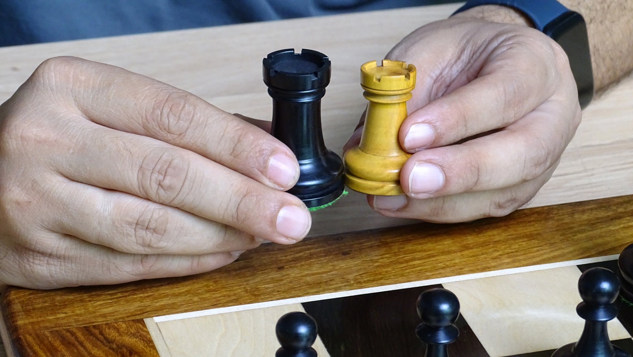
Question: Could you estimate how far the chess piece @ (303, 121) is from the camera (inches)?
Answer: The chess piece @ (303, 121) sits about 13 in away.

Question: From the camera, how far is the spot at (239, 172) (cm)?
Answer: I'd estimate 32 cm.

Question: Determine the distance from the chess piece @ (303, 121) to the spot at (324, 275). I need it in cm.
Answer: Roughly 6 cm.

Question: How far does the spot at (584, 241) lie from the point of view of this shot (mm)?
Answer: Depth: 349 mm.

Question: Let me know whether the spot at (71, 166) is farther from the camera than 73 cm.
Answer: No

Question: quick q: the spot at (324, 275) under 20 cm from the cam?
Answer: No

